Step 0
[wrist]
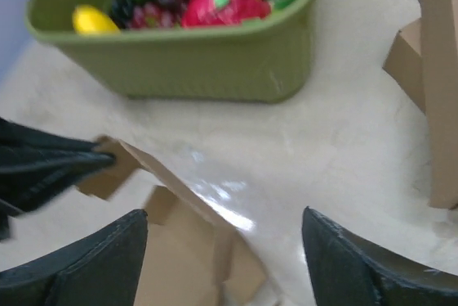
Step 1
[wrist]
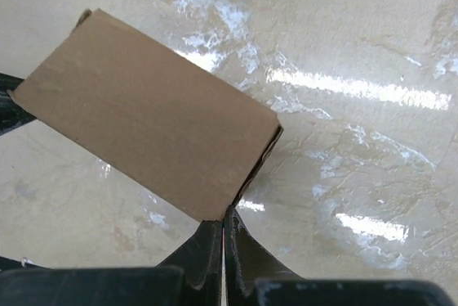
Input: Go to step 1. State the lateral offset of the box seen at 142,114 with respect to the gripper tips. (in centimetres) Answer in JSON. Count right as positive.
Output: {"right_cm": -3.6}
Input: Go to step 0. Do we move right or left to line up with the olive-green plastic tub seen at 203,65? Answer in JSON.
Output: {"estimate": "left"}
